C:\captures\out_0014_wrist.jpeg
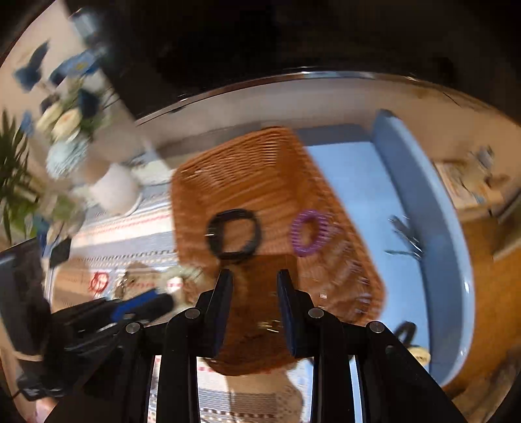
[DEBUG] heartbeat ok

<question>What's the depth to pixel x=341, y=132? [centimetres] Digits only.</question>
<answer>33.4</answer>
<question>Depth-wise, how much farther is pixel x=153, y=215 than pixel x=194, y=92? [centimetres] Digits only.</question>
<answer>16.1</answer>
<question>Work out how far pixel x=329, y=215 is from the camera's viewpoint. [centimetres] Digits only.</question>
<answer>21.2</answer>
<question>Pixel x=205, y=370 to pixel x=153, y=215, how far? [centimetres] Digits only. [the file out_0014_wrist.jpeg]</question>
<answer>28.2</answer>
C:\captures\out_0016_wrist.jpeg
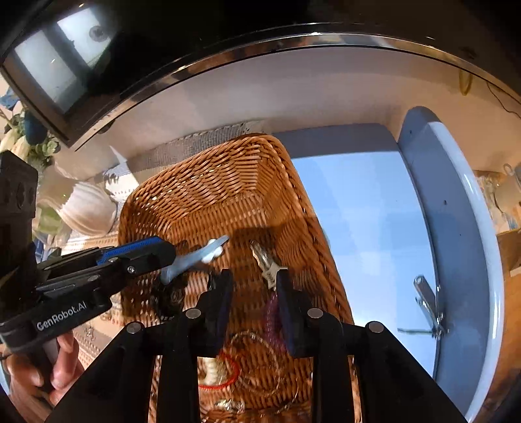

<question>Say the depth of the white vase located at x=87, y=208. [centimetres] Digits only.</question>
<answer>24.5</answer>
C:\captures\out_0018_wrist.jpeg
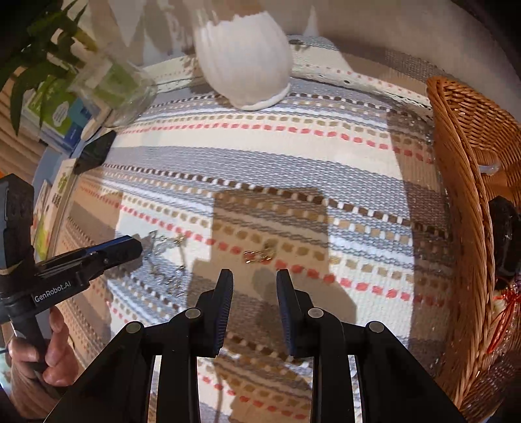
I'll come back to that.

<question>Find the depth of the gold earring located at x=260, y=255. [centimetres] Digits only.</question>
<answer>15.3</answer>
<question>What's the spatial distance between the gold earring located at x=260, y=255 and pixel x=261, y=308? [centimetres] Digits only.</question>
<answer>4.1</answer>
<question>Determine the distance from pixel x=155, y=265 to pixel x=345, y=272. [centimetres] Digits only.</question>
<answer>17.2</answer>
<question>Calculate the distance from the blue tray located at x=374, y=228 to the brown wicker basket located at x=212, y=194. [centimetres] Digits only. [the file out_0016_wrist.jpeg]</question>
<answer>18.1</answer>
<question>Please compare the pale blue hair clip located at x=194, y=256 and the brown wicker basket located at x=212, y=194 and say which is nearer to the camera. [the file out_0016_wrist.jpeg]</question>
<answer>pale blue hair clip</answer>
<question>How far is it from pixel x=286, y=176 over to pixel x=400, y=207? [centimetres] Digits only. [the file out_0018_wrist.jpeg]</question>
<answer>10.0</answer>
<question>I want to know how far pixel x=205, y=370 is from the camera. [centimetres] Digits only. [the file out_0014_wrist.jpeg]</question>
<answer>20.9</answer>
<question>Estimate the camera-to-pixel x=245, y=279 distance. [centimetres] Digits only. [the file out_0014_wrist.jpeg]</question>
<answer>24.1</answer>
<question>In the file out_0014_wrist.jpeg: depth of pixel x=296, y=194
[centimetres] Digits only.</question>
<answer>26.7</answer>
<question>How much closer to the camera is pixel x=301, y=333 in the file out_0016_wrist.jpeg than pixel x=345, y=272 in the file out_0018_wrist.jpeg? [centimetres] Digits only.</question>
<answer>6.3</answer>
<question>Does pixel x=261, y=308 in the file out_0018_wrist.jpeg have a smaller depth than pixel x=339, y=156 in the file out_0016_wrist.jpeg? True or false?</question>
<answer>true</answer>
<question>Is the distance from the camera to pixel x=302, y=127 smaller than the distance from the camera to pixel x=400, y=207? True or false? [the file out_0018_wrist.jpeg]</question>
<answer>false</answer>
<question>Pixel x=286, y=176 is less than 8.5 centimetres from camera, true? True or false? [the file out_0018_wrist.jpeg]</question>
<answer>false</answer>
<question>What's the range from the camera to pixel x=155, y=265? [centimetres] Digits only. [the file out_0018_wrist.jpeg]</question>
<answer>17.9</answer>
